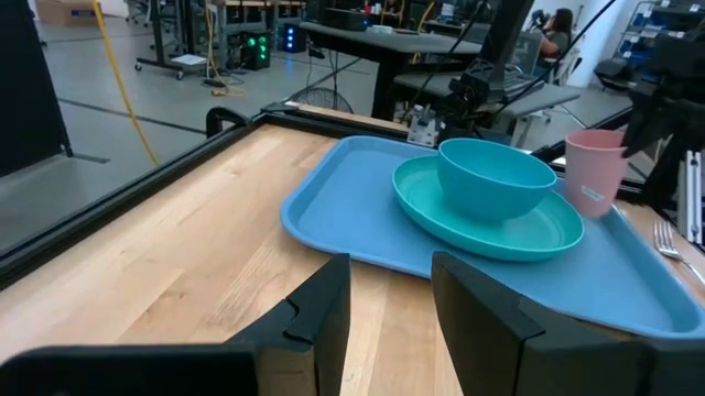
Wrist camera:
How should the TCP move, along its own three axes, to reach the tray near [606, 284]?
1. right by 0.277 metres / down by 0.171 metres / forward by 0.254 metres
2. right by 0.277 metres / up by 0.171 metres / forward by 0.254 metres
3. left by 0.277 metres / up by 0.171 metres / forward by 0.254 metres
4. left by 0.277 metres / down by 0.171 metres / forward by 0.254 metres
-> 1
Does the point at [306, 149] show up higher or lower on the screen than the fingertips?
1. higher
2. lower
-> 1
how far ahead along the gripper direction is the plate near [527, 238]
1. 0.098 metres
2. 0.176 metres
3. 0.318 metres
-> 3
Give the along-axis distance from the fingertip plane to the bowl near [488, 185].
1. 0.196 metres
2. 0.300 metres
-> 2
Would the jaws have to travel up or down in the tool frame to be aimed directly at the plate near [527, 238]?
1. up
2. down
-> 2
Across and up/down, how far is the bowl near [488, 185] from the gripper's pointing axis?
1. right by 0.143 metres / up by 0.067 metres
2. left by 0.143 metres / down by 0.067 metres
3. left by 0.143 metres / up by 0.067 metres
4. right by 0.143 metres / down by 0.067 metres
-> 4
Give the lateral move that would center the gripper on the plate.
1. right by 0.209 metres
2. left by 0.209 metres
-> 1
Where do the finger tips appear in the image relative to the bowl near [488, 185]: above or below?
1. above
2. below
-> 2
